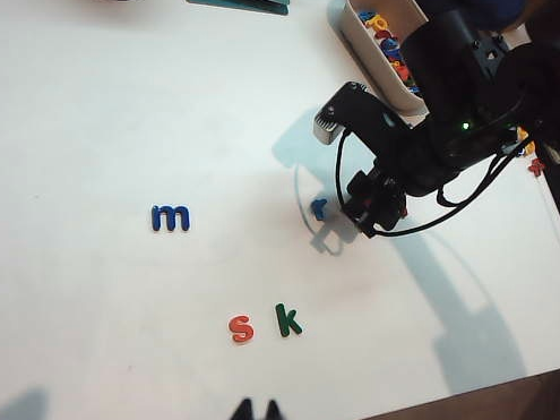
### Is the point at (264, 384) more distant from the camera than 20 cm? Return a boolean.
true

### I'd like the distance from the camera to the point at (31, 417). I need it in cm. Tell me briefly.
Measured from the camera, the point at (31, 417) is 39.7 cm away.

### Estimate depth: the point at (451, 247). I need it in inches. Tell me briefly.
From where the picture was taken, the point at (451, 247) is about 24.0 in away.

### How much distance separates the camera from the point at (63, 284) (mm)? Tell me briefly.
In this image, the depth of the point at (63, 284) is roughly 439 mm.

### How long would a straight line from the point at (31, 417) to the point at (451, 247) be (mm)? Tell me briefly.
From the point at (31, 417) to the point at (451, 247) it is 462 mm.

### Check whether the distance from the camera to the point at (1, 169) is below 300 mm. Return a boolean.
false

